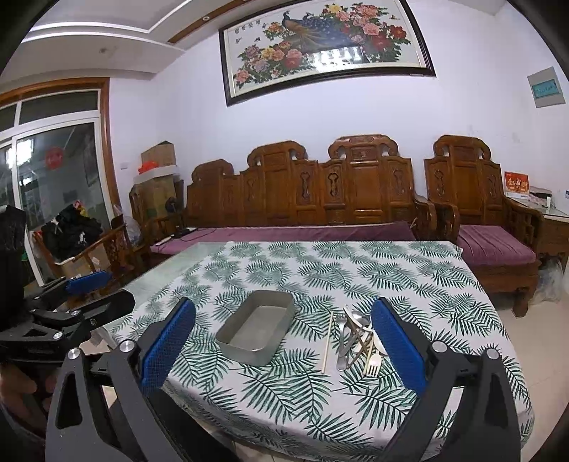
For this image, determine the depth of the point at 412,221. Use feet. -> 4.2 ft.
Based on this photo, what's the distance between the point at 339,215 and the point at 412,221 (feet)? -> 1.8 ft.
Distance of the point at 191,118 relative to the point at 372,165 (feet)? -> 6.1 ft.
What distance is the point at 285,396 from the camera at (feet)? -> 1.0 ft.
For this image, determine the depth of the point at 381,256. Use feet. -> 2.5 ft.
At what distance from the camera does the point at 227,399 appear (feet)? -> 1.0 ft.
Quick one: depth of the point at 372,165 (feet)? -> 4.7 ft.
